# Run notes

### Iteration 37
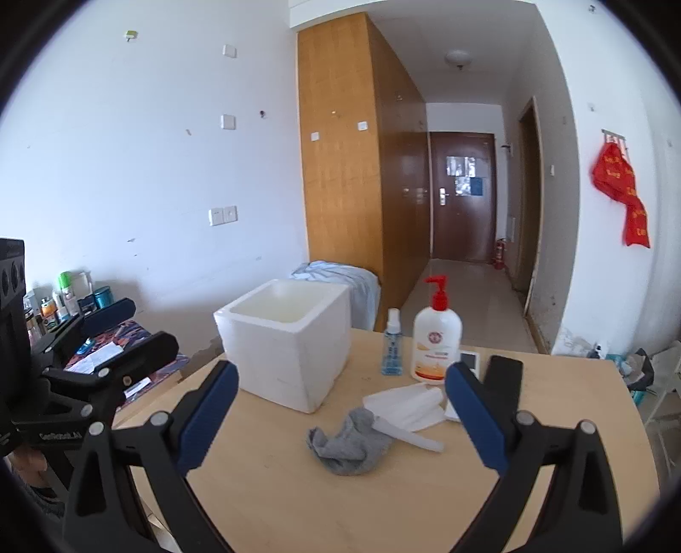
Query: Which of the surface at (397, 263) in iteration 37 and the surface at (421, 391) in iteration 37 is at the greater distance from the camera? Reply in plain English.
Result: The surface at (397, 263) in iteration 37 sits farther back.

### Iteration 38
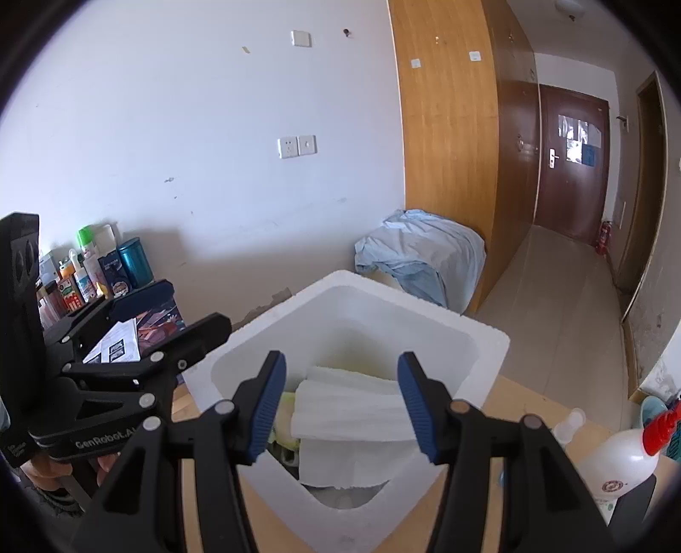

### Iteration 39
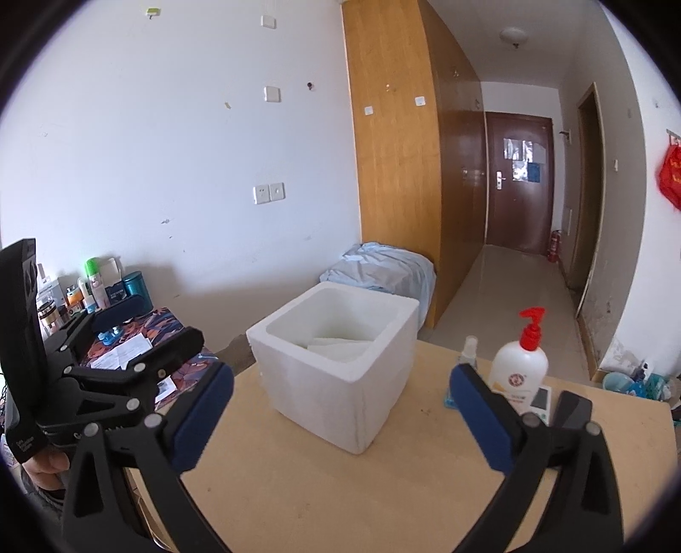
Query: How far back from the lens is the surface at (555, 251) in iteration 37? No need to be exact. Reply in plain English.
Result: Close to 1.4 m.
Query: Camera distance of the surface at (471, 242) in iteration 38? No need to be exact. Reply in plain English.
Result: That's 1.2 m.
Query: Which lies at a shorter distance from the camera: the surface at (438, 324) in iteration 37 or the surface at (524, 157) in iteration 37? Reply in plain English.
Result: It looks like the surface at (438, 324) in iteration 37 is nearer.
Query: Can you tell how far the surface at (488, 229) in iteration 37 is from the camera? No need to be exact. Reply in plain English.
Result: The camera is 3.5 m from the surface at (488, 229) in iteration 37.
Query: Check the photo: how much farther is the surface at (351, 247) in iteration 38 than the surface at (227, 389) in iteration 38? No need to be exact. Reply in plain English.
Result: Around 1.2 m, I think.
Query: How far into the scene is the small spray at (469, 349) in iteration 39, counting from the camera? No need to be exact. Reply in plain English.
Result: It's 0.3 m away.
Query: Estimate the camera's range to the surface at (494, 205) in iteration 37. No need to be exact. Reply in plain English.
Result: Around 3.3 m.
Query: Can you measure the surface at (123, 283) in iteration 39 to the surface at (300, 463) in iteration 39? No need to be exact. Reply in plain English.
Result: About 0.8 m apart.
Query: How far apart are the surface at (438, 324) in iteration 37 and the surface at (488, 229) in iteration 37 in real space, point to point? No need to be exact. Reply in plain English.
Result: It comes to 3.9 m.
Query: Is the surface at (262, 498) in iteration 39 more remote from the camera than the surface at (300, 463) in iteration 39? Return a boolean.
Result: False
